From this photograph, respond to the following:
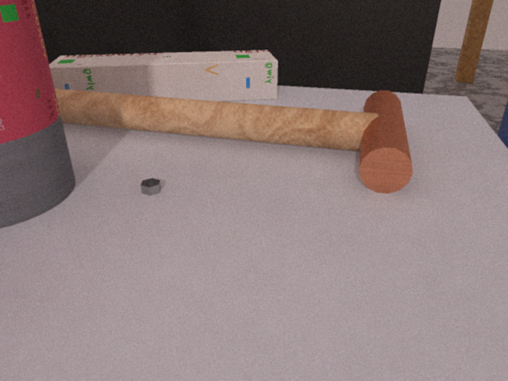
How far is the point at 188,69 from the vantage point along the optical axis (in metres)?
0.35

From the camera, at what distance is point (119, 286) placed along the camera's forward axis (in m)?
0.16

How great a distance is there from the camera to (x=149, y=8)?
69.7cm

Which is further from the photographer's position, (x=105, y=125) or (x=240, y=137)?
(x=105, y=125)

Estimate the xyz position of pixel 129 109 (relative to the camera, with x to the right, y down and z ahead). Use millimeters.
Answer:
(-86, -56, 289)

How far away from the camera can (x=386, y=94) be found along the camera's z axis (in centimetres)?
29.7

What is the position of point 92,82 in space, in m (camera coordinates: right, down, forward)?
(-0.134, -0.090, 0.346)

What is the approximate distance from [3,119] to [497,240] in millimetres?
222

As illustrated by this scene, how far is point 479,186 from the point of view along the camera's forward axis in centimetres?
23.1

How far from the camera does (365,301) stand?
0.504ft

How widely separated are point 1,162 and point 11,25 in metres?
0.06

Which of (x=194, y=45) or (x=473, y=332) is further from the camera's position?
(x=194, y=45)

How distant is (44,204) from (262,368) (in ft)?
0.46

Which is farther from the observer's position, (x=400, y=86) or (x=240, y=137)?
(x=400, y=86)

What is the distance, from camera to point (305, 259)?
0.17m

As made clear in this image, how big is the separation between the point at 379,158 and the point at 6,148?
0.579 feet

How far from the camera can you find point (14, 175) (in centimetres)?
19.0
